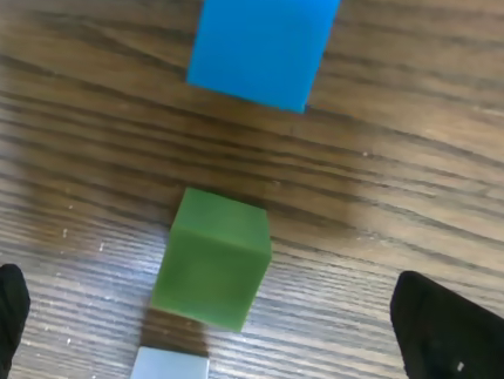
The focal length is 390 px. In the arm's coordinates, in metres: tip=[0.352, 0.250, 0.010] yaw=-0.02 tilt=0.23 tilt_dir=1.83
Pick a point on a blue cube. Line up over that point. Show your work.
Blue cube: pixel (264, 33)
Going straight down, the gripper lands at: (208, 289)
Offset right in the image: about 0.011 m
Offset up in the image: about 0.062 m
Image right, in the arm's axes = (cos(yaw), sin(yaw)) = (cos(-0.02), sin(-0.02)) = (1.000, -0.020)
Image up, in the arm's axes = (-sin(yaw), cos(yaw)) = (0.020, 1.000)
Move = offset right * image right + offset up * image up = 0.011 * (1.000, -0.020) + 0.062 * (0.020, 1.000) = (0.012, 0.062) m
Target = tip + move = (0.352, 0.250) + (0.012, 0.062) = (0.364, 0.312) m
Distance to move = sqrt(0.012^2 + 0.062^2) = 0.063 m
Lined up already (within 0.02 m)? 0.063 >= 0.02, so no
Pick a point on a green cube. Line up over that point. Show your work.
Green cube: pixel (213, 258)
Going straight down, the gripper lands at: (208, 289)
Offset right in the image: about 0.002 m
Offset up in the image: about 0.011 m
Image right, in the arm's axes = (cos(yaw), sin(yaw)) = (cos(-0.02), sin(-0.02)) = (1.000, -0.020)
Image up, in the arm's axes = (-sin(yaw), cos(yaw)) = (0.020, 1.000)
Move = offset right * image right + offset up * image up = 0.002 * (1.000, -0.020) + 0.011 * (0.020, 1.000) = (0.002, 0.011) m
Target = tip + move = (0.352, 0.250) + (0.002, 0.011) = (0.354, 0.261) m
Distance to move = sqrt(0.002^2 + 0.011^2) = 0.011 m
Lined up already (within 0.02 m)? 0.011 < 0.02, so yes
